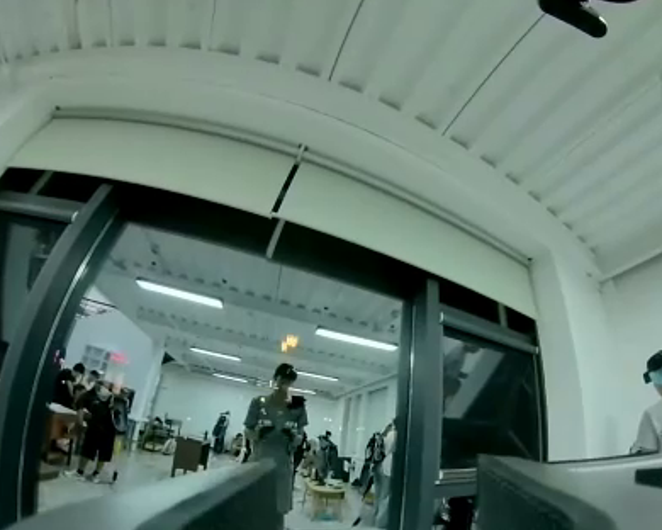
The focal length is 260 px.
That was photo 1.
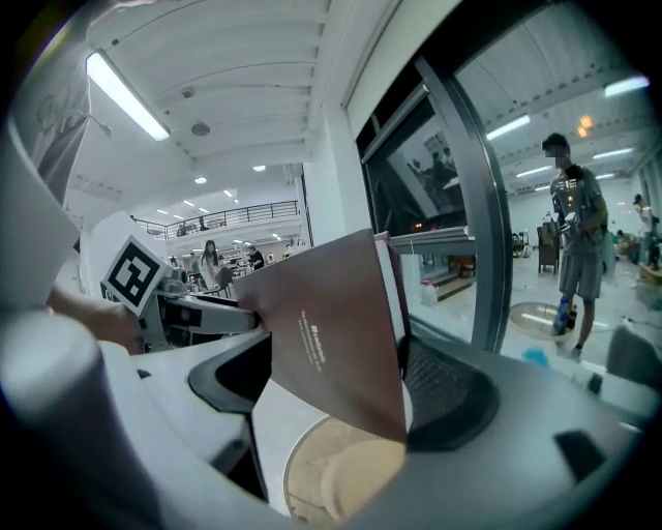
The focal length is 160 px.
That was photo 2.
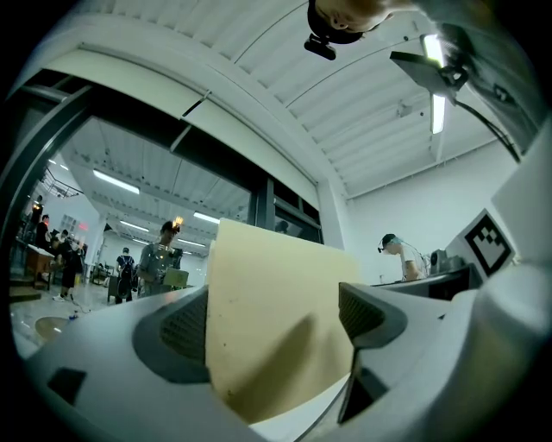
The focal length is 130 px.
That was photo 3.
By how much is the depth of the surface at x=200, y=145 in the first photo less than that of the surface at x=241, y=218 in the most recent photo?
224 centimetres

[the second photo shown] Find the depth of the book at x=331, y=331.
9 centimetres

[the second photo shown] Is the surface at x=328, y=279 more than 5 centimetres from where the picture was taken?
yep

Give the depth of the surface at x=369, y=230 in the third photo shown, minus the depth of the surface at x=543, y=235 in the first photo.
55 centimetres

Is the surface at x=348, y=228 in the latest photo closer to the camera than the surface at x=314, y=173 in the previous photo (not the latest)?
yep

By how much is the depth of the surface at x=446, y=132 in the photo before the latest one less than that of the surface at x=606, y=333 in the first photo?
80 centimetres

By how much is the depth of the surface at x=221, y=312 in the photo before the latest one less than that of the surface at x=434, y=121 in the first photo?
127 centimetres

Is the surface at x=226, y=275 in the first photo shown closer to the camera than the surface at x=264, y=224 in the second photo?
yep

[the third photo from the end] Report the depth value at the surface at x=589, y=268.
159 centimetres

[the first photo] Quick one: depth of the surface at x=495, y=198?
142 centimetres

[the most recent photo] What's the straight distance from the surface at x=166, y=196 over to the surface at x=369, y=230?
420 centimetres

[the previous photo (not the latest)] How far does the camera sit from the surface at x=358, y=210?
128 centimetres

